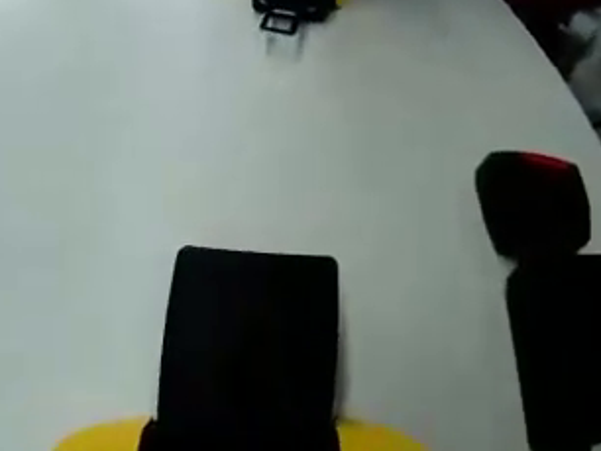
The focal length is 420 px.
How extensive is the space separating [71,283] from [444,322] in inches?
5.66

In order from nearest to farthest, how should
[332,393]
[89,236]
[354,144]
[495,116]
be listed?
[332,393]
[89,236]
[354,144]
[495,116]

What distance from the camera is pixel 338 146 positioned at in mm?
190

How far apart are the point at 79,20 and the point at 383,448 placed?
0.293 m

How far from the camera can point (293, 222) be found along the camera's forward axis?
0.166 metres

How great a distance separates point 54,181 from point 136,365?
0.093m

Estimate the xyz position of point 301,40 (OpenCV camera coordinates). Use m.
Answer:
(0.003, -0.111, 0.233)

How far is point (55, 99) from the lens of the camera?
18.8 centimetres

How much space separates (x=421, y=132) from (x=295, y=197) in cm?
8.0

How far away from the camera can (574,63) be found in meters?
0.672

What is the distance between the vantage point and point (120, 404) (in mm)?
121

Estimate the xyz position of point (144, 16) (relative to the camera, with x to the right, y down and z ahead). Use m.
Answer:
(-0.098, -0.138, 0.234)

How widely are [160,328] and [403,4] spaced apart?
27.8 centimetres

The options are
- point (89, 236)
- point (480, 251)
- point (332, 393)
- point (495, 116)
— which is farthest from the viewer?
point (495, 116)

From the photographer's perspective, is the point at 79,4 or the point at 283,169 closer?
the point at 283,169

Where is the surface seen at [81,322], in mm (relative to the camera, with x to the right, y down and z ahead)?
(-78, 36, 133)

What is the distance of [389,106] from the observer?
21.0 centimetres

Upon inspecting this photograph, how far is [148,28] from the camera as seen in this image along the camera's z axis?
22.7cm

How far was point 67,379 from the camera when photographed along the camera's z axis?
121 millimetres

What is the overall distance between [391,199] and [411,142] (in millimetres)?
39

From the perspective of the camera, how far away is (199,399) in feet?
0.326

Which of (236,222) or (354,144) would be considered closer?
(236,222)

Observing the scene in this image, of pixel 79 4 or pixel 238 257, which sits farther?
pixel 79 4
